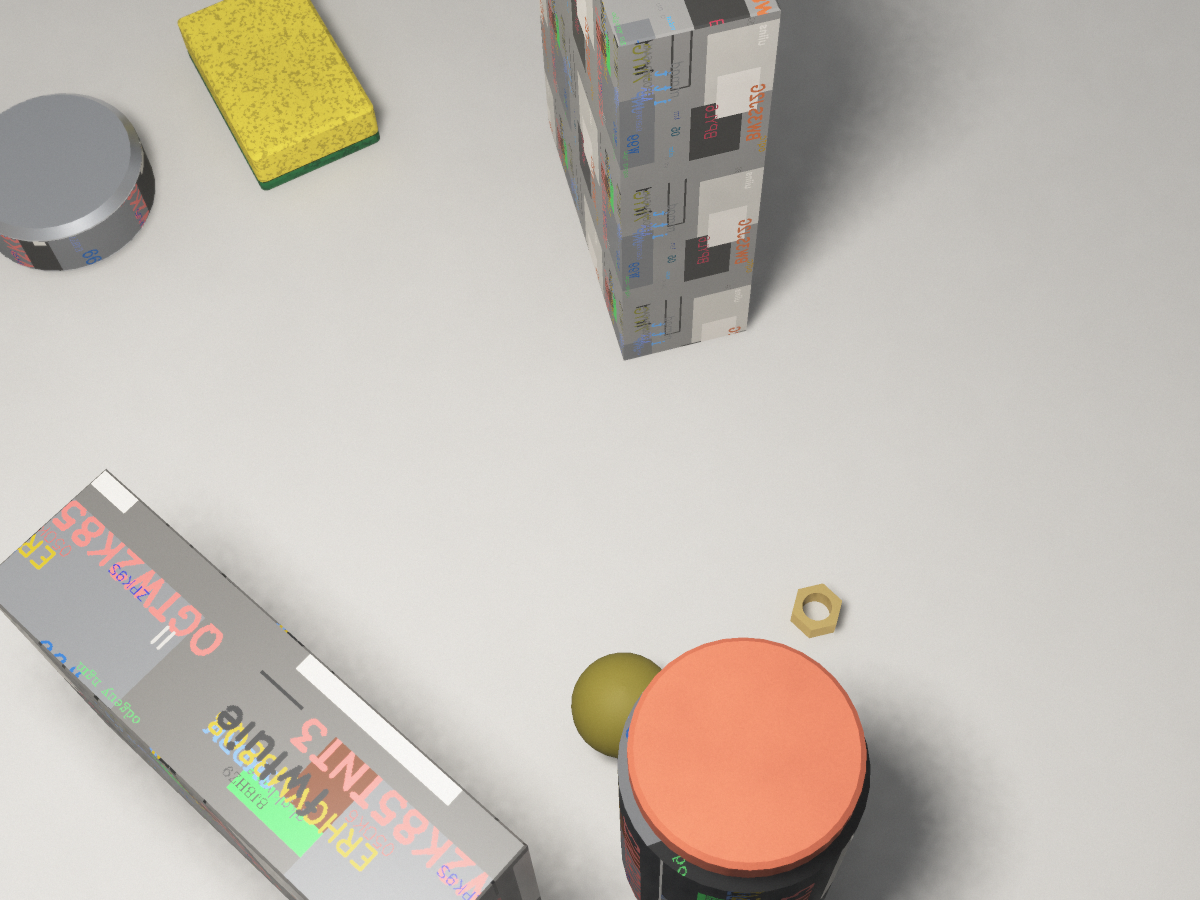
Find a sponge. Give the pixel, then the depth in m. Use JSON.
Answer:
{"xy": [279, 85], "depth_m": 0.836}

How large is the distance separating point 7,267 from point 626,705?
380 millimetres

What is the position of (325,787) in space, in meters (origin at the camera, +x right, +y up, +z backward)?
(-0.088, -0.108, -0.548)

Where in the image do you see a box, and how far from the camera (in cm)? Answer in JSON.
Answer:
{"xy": [664, 154], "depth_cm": 65.9}

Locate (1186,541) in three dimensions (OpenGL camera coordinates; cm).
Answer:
(25.6, -4.0, -75.0)

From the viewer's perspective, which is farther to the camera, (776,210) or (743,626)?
(776,210)

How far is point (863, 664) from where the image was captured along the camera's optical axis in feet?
2.389

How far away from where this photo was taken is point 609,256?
0.754m

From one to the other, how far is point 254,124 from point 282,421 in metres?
0.150

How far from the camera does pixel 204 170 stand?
0.849 m

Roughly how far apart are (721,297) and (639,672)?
181 millimetres

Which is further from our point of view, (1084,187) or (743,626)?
(1084,187)

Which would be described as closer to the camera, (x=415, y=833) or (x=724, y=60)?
(x=415, y=833)

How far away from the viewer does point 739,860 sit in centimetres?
55.6

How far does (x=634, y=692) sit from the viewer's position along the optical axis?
2.233ft

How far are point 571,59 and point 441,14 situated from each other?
19.5 cm

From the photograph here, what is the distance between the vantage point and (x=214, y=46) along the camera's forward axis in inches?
33.37

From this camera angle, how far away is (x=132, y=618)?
57.5 centimetres

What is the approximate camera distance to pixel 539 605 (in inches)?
29.26
